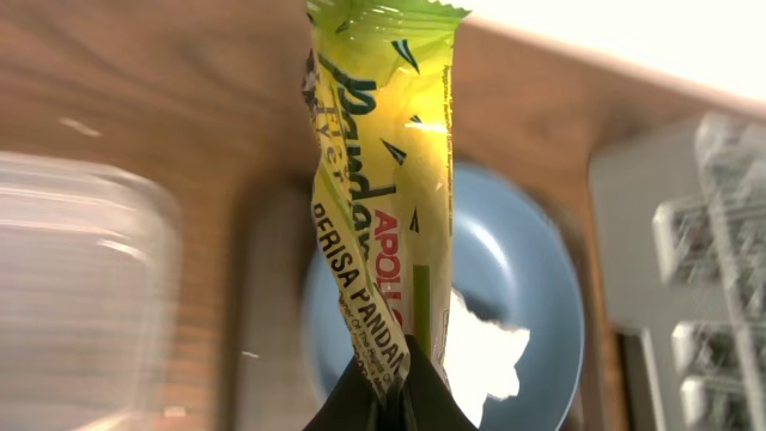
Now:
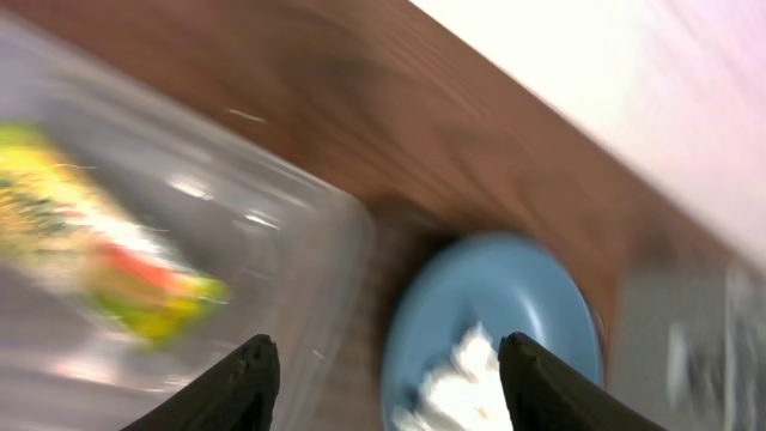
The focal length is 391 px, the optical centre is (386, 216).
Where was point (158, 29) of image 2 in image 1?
out of view
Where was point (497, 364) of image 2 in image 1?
[459, 303]
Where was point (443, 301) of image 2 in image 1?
hidden
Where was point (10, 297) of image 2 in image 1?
out of view
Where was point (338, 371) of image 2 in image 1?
[277, 365]
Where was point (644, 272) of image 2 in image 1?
[615, 154]
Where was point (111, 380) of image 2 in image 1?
out of view
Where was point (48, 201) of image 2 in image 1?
out of view
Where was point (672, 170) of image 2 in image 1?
[613, 34]
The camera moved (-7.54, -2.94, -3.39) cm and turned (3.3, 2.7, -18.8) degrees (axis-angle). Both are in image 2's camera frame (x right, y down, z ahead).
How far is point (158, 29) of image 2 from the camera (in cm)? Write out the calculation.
In image 1: out of view, so can't triangulate
Estimated depth ≈ 24.4 cm
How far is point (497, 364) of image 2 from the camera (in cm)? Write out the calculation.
In image 1: (459, 303)
Lens distortion: small
With the camera's turn undone = (459, 303) rotated by (-3.3, -2.7, 18.8) degrees = (406, 342)
Shift in x = 406 − 497 = -91 px
Pixels from centre = 406 − 386 = 20 px
Depth = (focal length × move right − pixels from centre × move ahead) ÷ shift = (391 × (-7.54) − 20 × (-3.39)) ÷ (-91) = (-2948.14 − (-67.8)) ÷ (-91) = -2880.34 ÷ (-91) = 31.7 cm
